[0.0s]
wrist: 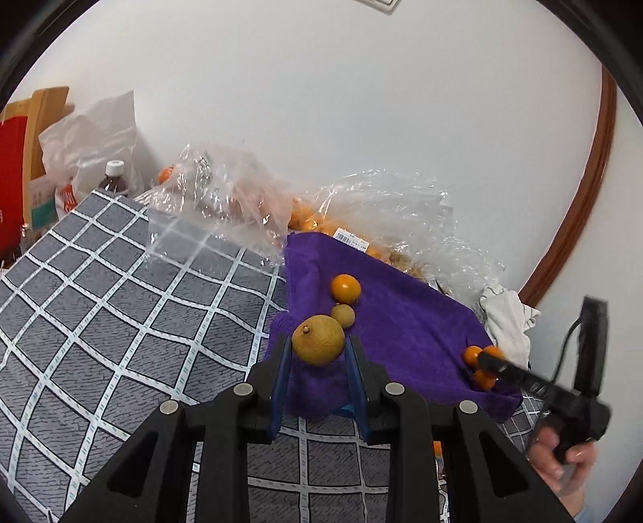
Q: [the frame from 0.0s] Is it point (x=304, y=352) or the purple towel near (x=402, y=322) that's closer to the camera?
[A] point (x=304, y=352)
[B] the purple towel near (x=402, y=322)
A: [A]
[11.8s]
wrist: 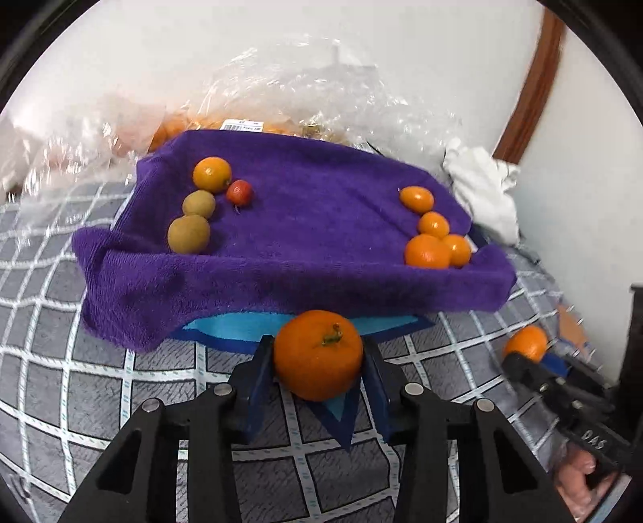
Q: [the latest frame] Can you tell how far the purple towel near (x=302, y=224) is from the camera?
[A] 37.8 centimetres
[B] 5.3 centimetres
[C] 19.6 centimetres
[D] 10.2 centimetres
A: [C]
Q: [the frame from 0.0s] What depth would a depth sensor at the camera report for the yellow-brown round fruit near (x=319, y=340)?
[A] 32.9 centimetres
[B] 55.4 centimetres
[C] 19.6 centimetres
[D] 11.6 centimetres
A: [D]
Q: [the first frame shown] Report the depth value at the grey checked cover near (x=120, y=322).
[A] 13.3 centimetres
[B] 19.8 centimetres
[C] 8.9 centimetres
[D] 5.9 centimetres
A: [A]
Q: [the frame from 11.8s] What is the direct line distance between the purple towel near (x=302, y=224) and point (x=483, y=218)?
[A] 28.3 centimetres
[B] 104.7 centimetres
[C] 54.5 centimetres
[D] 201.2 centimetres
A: [A]
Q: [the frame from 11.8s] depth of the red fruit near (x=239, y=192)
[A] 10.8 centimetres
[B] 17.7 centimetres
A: [B]
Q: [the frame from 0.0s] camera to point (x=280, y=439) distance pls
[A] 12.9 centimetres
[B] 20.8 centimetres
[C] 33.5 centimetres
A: [A]
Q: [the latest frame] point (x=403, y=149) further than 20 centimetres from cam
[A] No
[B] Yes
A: [B]
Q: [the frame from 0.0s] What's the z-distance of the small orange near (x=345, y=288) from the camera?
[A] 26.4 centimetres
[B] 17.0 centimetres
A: [A]
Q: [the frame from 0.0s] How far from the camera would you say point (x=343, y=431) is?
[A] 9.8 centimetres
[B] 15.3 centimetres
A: [B]
